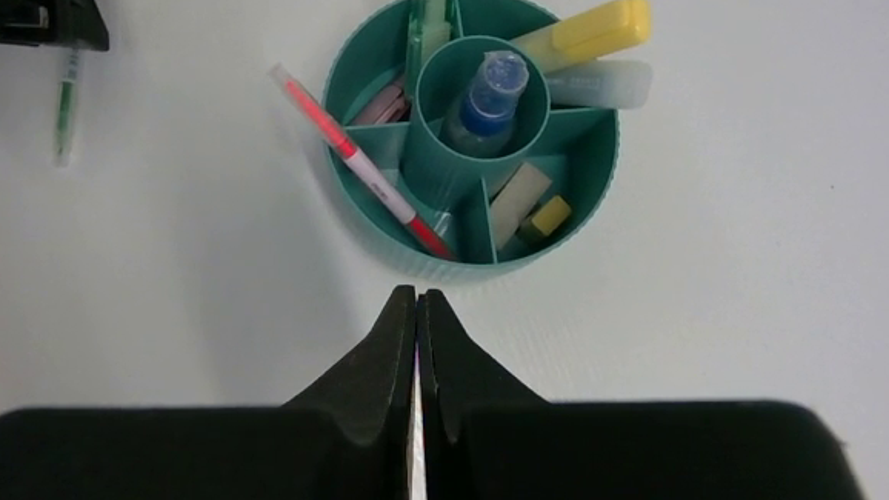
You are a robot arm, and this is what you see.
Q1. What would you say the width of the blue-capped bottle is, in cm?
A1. 2.2 centimetres.

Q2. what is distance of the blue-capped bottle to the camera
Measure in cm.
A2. 26.2 centimetres.

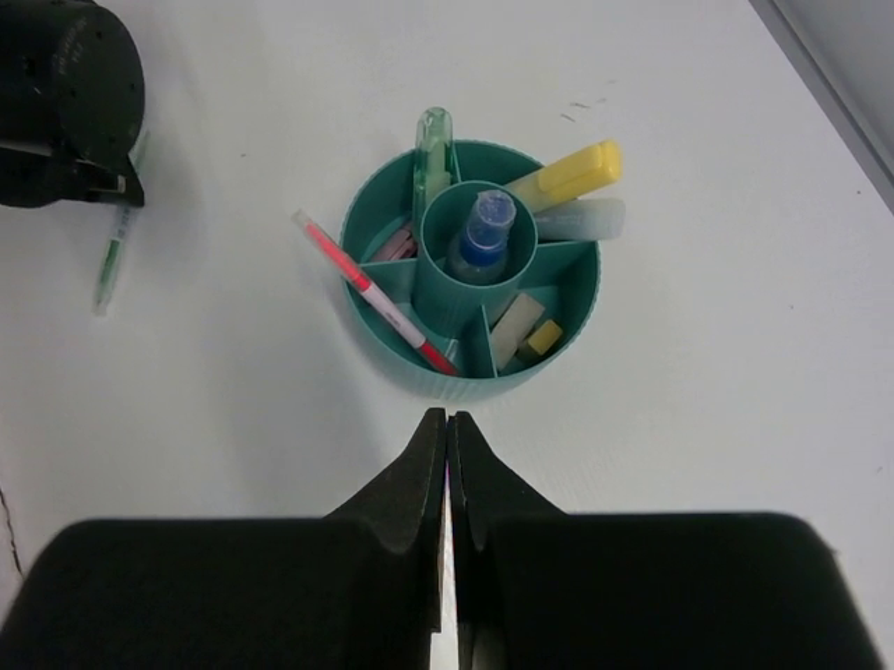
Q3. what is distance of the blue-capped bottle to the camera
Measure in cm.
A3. 27.0 centimetres.

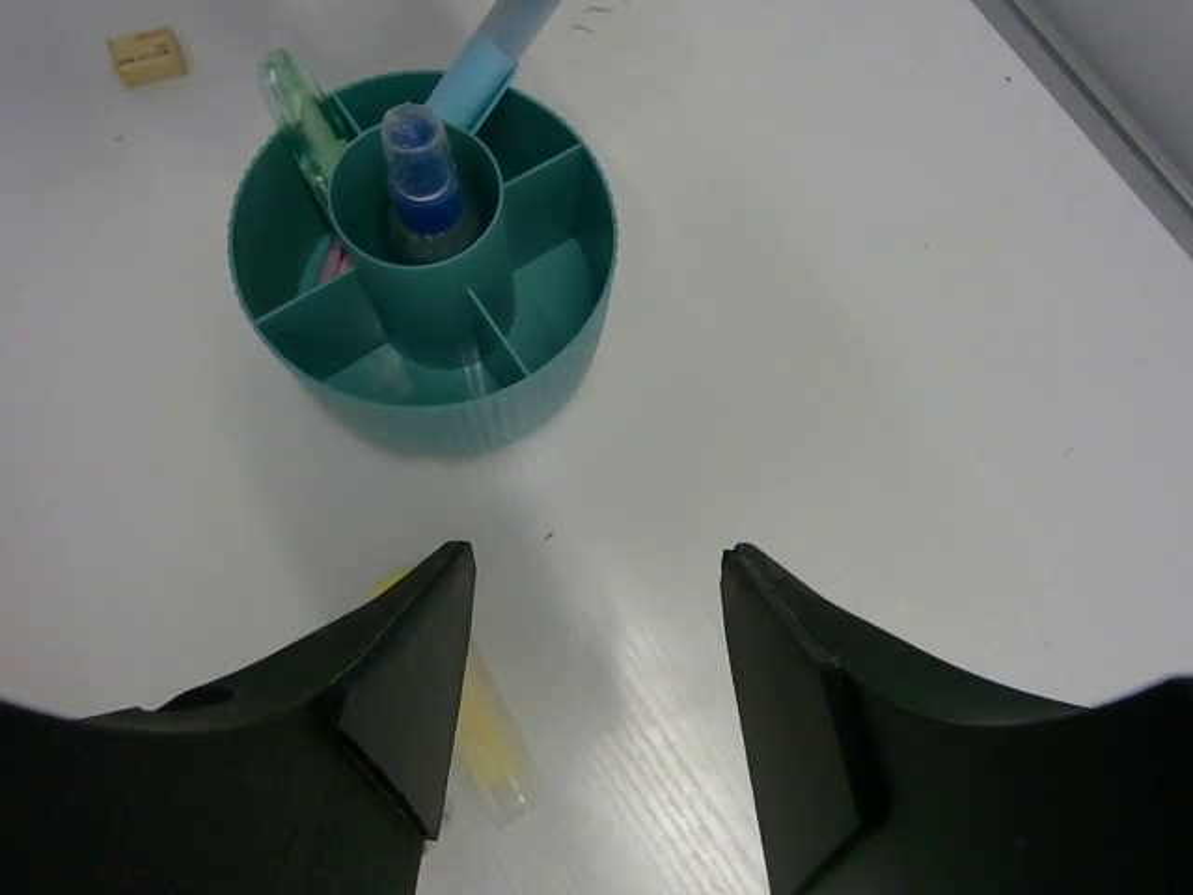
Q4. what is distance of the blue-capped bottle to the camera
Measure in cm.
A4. 24.6 centimetres.

